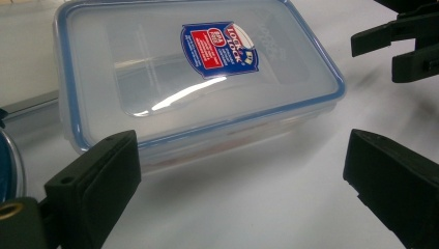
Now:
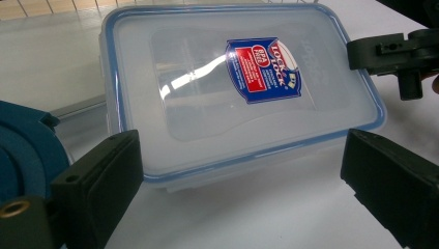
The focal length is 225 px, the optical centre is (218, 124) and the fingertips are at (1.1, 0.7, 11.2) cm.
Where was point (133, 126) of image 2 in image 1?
[86, 114]
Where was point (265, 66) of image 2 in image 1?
[221, 46]
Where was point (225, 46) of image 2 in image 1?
[180, 30]
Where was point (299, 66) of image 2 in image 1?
[256, 45]
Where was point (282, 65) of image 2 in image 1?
[238, 45]
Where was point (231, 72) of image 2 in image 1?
[186, 51]
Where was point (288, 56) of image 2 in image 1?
[244, 37]
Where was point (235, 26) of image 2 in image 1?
[190, 13]
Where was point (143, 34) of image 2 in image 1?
[98, 24]
